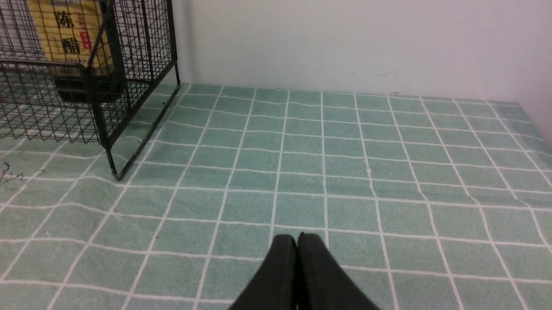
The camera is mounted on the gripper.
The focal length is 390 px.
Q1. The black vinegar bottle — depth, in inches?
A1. 15.4 inches

